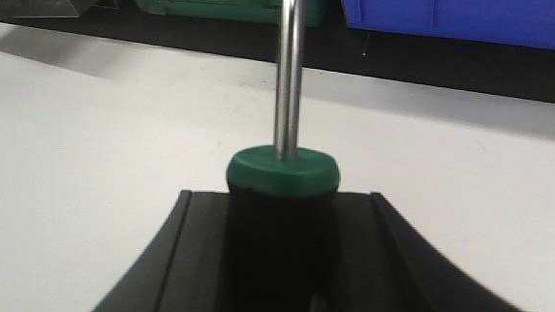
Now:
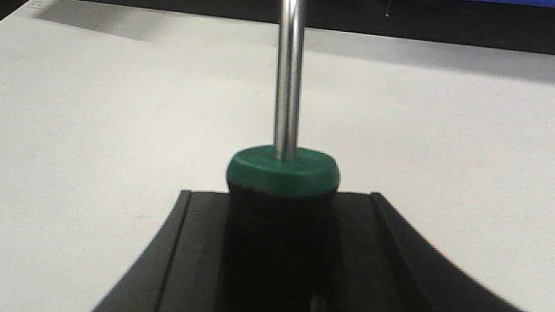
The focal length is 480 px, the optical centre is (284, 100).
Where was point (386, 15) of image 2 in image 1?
[363, 53]
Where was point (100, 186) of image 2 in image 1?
[38, 258]
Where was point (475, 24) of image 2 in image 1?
[460, 65]
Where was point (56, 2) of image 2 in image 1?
[14, 30]
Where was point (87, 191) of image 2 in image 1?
[23, 263]
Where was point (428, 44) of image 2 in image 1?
[409, 85]
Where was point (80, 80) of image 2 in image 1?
[30, 124]
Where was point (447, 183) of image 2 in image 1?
hidden
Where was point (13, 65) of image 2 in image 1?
out of view
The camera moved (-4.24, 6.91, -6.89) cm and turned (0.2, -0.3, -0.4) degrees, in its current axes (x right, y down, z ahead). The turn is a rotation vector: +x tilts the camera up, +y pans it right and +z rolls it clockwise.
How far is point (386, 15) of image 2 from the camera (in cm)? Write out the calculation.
In image 1: (363, 53)
Lens distortion: small
With the camera's turn undone = (363, 53) rotated by (-0.2, 0.3, 0.4) degrees = (366, 55)
Parallax in y = 55 - 15 = 40 px
Pixels from centre = 55 - 100 = -45 px
Depth = (focal length * move down - pixels from centre * move ahead) / parallax = (480 * 6.91 - (-45) * (-6.89)) / 40 = (3316.8 - 310.05) / 40 = 3006.75 / 40 = 75.2 cm
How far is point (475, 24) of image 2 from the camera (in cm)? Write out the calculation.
In image 1: (460, 65)
Lens distortion: small
With the camera's turn undone = (460, 65) rotated by (-0.2, 0.3, 0.4) degrees = (463, 68)
Parallax in y = 68 - 24 = 44 px
Pixels from centre = 68 - 100 = -32 px
Depth = (focal length * move down - pixels from centre * move ahead) / parallax = (480 * 6.91 - (-32) * (-6.89)) / 44 = (3316.8 - 220.48) / 44 = 3096.32 / 44 = 70.4 cm
